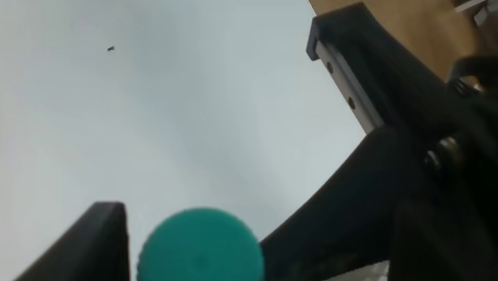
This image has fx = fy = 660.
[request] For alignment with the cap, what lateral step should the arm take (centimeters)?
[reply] 1.0 to the left
